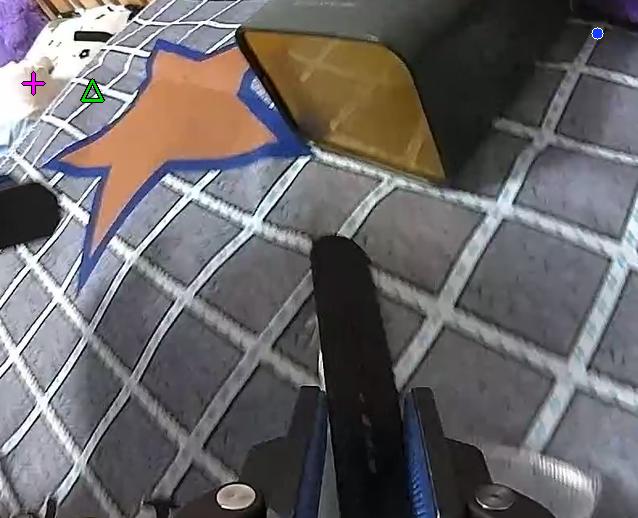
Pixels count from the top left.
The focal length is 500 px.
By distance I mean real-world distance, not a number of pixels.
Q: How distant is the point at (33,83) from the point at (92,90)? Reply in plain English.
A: In the real scene, the point at (92,90) and the point at (33,83) are separated by 72cm, point to point.
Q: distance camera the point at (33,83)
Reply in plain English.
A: From the lens, the point at (33,83) is about 86cm away.
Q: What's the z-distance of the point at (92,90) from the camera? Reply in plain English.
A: The estimated depth of the point at (92,90) from the camera is 33cm.
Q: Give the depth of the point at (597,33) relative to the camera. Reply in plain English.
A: In camera coordinates, the point at (597,33) has a depth of 17cm.
